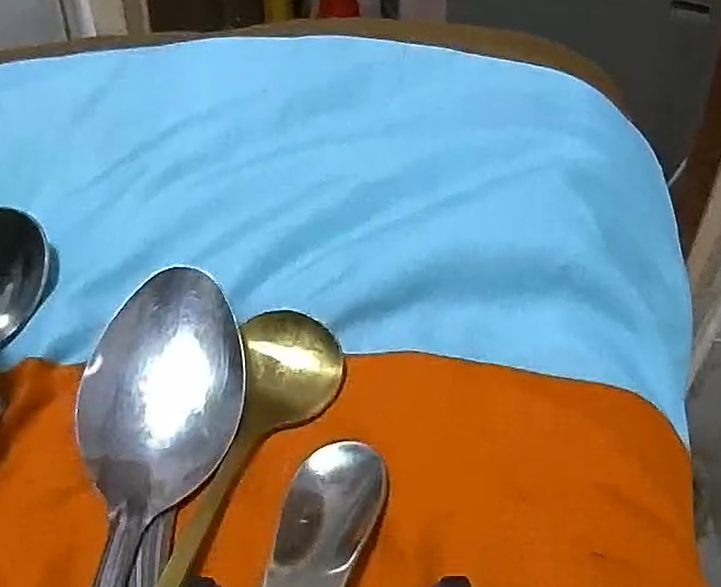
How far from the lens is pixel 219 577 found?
11.9cm

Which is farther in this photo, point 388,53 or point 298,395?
point 388,53

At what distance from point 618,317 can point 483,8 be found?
0.886 m

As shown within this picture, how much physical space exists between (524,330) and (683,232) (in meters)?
0.804

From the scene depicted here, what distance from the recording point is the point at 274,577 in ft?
0.382

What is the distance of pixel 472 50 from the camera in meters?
0.253

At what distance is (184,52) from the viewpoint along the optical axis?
24.1cm

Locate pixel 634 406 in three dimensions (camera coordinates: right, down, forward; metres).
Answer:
(0.069, 0.026, 0.158)

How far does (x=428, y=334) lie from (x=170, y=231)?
0.078m

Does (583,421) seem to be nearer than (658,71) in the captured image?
Yes

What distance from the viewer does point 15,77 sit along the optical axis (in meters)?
0.240

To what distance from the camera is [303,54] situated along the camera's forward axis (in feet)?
0.785

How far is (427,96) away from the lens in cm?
22.7

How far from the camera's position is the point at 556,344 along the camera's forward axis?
166 millimetres

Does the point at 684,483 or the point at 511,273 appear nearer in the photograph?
the point at 684,483

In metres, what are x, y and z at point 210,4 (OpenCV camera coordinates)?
(-0.304, -0.629, 1.327)

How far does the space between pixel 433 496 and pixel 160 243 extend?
0.337 feet

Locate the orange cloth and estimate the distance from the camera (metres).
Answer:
(489,481), 0.136 metres
